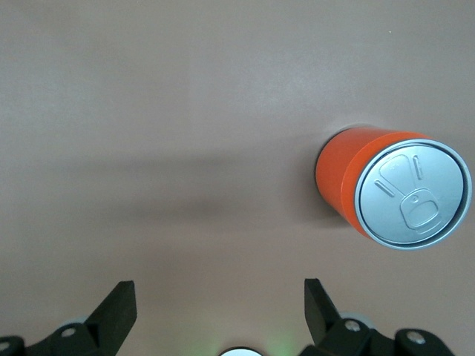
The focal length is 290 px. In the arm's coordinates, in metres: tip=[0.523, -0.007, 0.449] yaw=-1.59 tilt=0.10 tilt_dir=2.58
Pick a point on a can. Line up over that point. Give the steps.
Can: pixel (398, 185)
Going straight down, the gripper lands at: (242, 164)
Gap right in the picture ~ 0.227 m
Gap up in the picture ~ -0.002 m
Picture right, in the arm's axes = (cos(yaw), sin(yaw)) = (cos(-1.59), sin(-1.59)) = (-0.019, -1.000)
Picture up, in the arm's axes = (-sin(yaw), cos(yaw)) = (1.000, -0.019)
Move = gap right * picture right + gap up * picture up = 0.227 * (-0.019, -1.000) + (-0.002) * (1.000, -0.019) = (-0.006, -0.227) m
New position = tip + move = (0.523, -0.007) + (-0.006, -0.227) = (0.517, -0.234) m
Length of the move = sqrt((-0.006)**2 + (-0.227)**2) = 0.227 m
Already lined up (within 0.02 m)? 0.227 >= 0.02, so no
